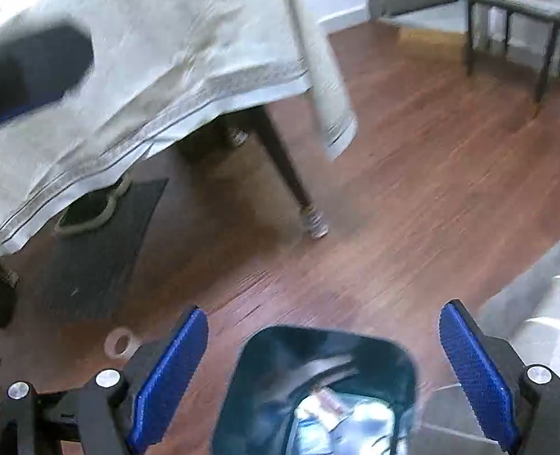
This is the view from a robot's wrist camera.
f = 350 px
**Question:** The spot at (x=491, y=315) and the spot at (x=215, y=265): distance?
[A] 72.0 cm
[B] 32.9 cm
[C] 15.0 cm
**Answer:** A

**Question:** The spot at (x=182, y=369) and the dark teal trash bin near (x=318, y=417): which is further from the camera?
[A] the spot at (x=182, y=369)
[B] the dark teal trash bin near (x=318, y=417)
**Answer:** B

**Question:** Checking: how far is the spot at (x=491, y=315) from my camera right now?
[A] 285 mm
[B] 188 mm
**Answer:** A

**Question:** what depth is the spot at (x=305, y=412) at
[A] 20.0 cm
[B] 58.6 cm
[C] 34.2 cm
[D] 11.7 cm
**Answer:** B

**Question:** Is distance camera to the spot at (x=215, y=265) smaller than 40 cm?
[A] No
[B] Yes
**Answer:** A

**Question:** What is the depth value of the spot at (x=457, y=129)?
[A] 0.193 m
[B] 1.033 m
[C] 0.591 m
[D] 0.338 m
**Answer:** B

